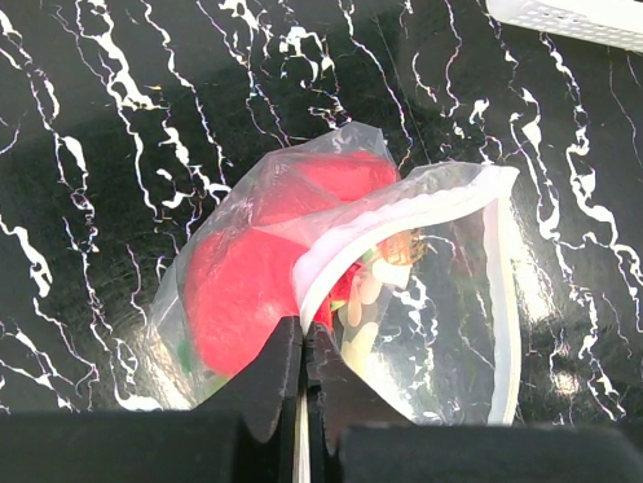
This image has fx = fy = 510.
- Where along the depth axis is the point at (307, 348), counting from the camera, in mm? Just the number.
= 126
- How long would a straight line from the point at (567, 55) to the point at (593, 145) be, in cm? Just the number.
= 7.6
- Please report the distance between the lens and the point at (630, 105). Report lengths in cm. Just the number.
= 42.2
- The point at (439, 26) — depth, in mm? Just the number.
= 401
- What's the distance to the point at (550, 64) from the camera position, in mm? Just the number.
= 413
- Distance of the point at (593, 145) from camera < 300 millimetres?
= no
